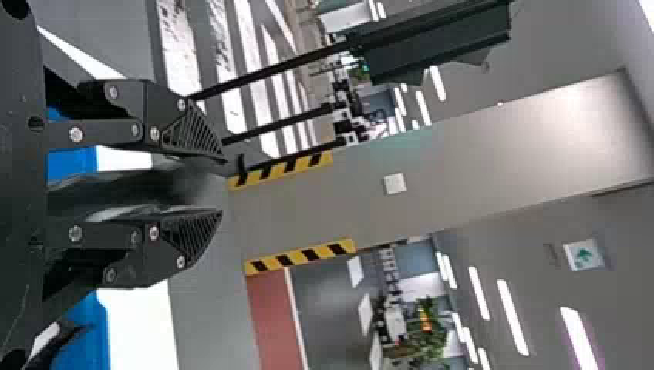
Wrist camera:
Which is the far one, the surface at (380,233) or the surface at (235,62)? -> surface at (235,62)
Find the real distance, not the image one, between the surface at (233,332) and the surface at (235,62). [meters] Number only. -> 2.36
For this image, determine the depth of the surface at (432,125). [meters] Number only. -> 2.16
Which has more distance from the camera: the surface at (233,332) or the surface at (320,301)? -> surface at (320,301)
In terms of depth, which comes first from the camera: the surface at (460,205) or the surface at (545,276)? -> surface at (460,205)
